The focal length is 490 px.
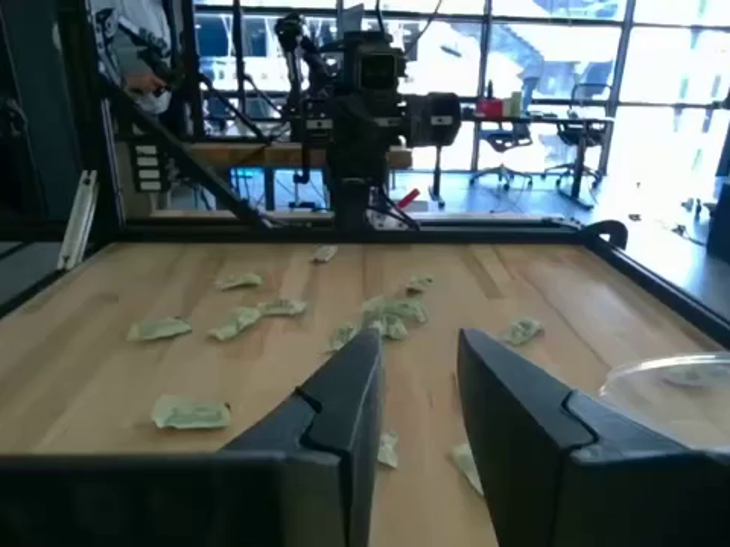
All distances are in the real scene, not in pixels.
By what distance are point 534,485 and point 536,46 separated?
477.1 cm

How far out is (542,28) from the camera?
4.124 meters

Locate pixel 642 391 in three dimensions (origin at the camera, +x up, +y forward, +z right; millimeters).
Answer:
(-88, 361, 208)

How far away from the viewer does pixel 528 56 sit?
4187mm

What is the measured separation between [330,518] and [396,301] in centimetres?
50.7

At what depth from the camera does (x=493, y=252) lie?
72.6 centimetres

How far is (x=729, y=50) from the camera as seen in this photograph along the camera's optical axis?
13.225ft

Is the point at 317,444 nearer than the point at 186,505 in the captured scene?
No

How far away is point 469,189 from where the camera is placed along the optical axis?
4269 mm

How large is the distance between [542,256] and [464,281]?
6.83 inches

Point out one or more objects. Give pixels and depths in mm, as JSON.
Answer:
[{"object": "bin", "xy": [720, 392], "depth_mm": 393}]

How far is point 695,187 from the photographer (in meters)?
4.018

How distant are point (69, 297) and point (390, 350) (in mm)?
372

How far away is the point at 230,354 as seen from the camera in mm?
455

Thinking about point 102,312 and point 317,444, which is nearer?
point 317,444

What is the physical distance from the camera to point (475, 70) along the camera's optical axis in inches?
167.36

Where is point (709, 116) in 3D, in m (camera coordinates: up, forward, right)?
(1.355, 4.113, 2.970)

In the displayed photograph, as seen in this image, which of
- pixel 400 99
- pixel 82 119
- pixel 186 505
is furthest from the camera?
pixel 82 119
